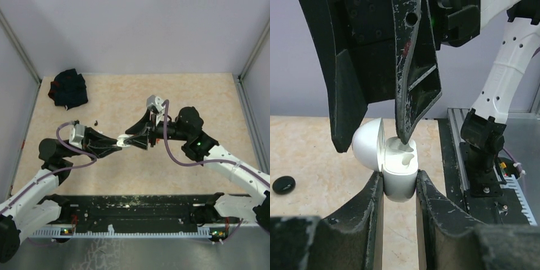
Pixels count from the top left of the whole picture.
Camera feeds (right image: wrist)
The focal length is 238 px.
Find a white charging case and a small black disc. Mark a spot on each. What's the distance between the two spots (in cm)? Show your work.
White charging case: pixel (400, 173), depth ≈ 12.8 cm
Small black disc: pixel (284, 184), depth ≈ 52.9 cm
Gap in the image plane ≈ 27.0 cm
Depth gap = 52.9 − 12.8 = 40.1 cm
Total distance = √(gap in the image plane² + depth gap²) = √(27.0² + 40.1²) = 48.3 cm
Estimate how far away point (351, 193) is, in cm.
52.9
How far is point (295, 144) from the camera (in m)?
0.68
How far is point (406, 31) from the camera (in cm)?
14.9
